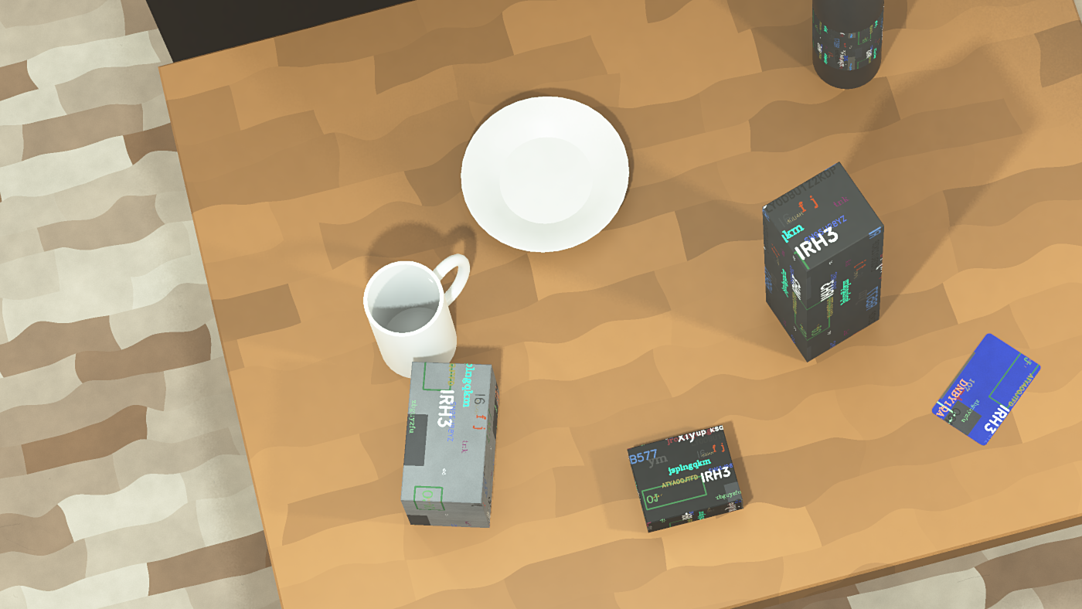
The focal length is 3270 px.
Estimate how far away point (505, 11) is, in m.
2.89
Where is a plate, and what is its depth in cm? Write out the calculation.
Pixel: (545, 174)
Edges: (461, 174), (628, 174)
Apparent span = 628 - 461 = 167 px
True span ≈ 14.4 cm
Distance = focal length · true span / apparent span = 3270 · 14.4 / 167 = 282.0 cm
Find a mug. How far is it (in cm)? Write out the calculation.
Pixel: (414, 312)
Edges: (413, 262), (426, 361)
Apparent span = √((426 - 413)² + (361 - 262)²) = 100 px
True span ≈ 8.6 cm
Distance = focal length · true span / apparent span = 3270 · 8.6 / 100 = 281.2 cm
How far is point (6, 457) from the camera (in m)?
3.54
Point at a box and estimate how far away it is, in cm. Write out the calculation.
Pixel: (685, 478)
Edges: (637, 490), (732, 466)
Apparent span = √((732 - 637)² + (490 - 466)²) = 98 px
True span ≈ 8.1 cm
Distance = focal length · true span / apparent span = 3270 · 8.1 / 98 = 270.3 cm
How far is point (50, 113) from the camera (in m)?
3.68
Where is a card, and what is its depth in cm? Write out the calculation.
Pixel: (986, 389)
Edges: (957, 428), (1014, 349)
Apparent span = √((1014 - 957)² + (428 - 349)²) = 97 px
True span ≈ 8.5 cm
Distance = focal length · true span / apparent span = 3270 · 8.5 / 97 = 286.5 cm
